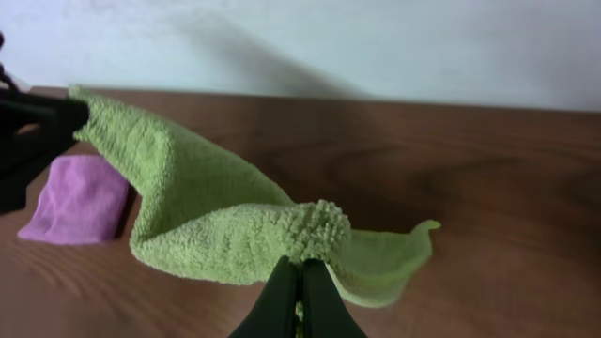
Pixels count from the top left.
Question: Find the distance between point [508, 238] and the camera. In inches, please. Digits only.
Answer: 11.2

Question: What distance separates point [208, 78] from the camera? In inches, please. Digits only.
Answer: 21.2

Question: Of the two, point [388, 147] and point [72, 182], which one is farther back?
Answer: point [72, 182]

